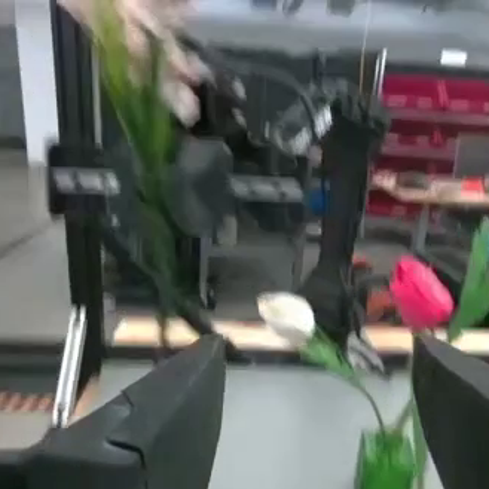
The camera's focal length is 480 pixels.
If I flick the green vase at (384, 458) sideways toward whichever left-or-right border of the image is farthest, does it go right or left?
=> left
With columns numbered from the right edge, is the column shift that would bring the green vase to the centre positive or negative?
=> positive
